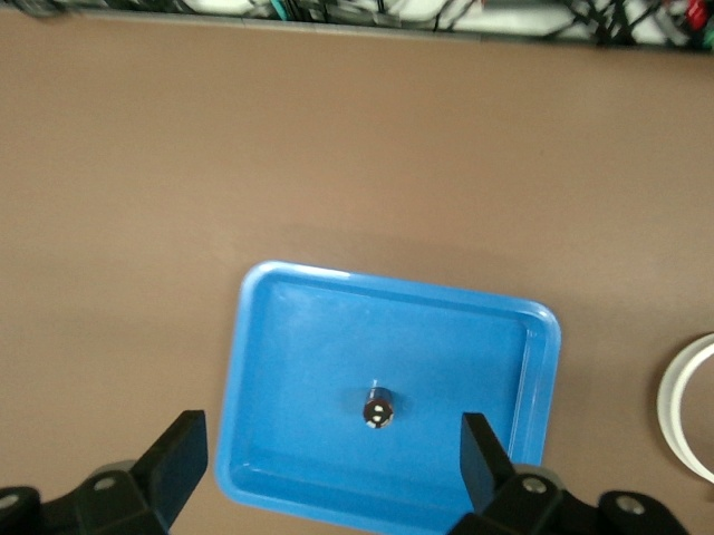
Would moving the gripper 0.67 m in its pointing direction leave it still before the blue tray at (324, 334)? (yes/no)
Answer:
no
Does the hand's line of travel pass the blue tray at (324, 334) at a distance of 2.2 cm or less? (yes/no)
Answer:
no
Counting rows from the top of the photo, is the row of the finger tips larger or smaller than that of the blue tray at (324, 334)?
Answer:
The row number is larger for the finger tips.
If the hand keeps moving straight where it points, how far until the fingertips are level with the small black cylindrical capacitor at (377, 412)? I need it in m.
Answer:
0.253 m forward.
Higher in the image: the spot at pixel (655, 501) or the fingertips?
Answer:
In the image, the fingertips appear higher than the spot at pixel (655, 501).
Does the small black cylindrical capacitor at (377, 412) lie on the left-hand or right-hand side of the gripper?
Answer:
It's right for the small black cylindrical capacitor at (377, 412).
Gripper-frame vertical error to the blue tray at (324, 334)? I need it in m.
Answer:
For the arm to point straight at the blue tray at (324, 334), its up/down shift in the gripper's frame is 0.034 m down.
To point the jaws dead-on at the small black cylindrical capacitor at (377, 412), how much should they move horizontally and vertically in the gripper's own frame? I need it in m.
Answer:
Aligning the claw with the small black cylindrical capacitor at (377, 412) in the gripper frame takes 0.027 m right and 0.099 m down.
